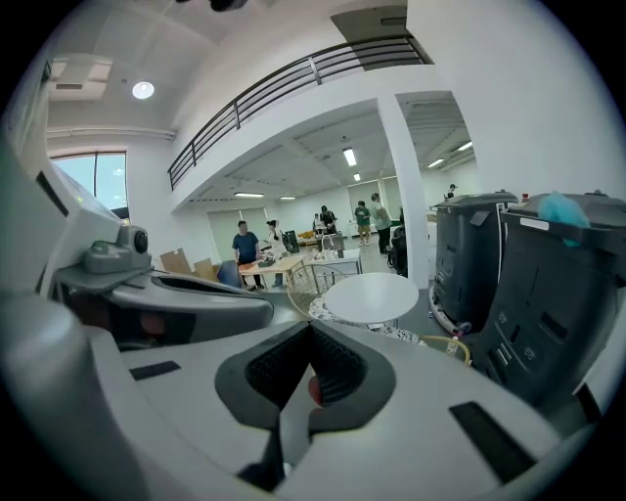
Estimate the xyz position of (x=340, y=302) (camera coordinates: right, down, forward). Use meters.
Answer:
(0.160, 0.305, 0.818)

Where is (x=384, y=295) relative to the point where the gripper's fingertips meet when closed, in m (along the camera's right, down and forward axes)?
(0.413, 0.202, 0.665)

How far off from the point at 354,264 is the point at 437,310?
1230 mm

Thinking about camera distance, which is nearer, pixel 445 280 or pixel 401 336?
pixel 401 336

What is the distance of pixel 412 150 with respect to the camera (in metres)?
1.369

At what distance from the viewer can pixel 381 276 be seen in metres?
0.992

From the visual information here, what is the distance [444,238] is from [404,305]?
2.920 feet

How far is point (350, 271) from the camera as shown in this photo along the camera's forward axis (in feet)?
7.268

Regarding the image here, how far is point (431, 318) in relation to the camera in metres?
1.233

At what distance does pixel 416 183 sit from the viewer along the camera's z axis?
1477mm

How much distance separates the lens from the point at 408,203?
1588 mm

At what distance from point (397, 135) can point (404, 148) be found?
0.607ft

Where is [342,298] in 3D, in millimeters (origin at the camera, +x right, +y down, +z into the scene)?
(178, 295, 856)

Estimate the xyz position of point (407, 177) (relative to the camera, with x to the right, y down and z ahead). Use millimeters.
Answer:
(1132, -870, 1501)

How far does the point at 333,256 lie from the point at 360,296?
1.584 m

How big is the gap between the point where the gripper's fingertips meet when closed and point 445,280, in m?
1.561

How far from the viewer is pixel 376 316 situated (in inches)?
24.59

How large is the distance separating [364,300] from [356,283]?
9.15 inches

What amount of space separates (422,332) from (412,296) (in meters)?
0.911

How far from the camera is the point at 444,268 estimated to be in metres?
1.078

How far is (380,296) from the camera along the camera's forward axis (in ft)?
2.521
